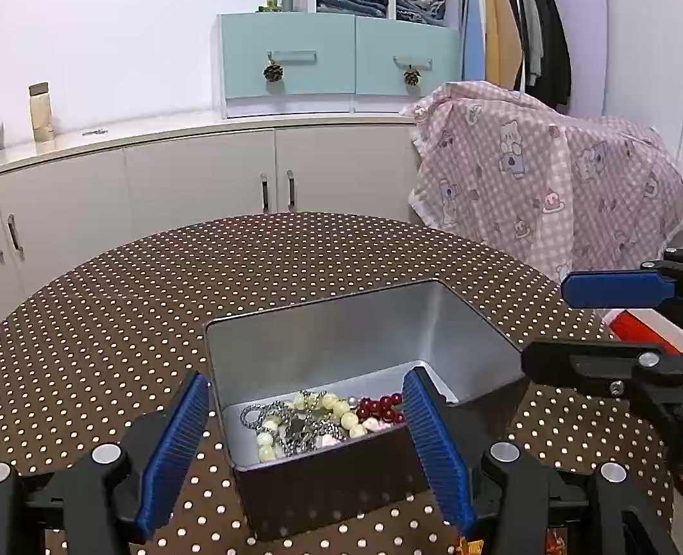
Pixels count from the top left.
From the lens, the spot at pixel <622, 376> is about 9.5 centimeters away.
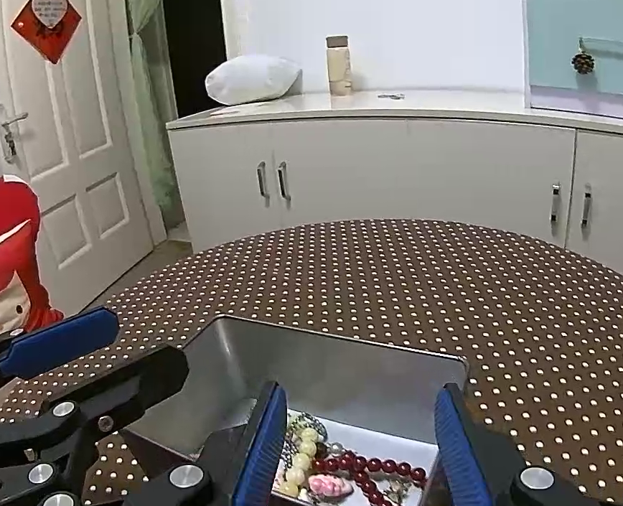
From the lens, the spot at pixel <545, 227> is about 87.9 centimeters away.
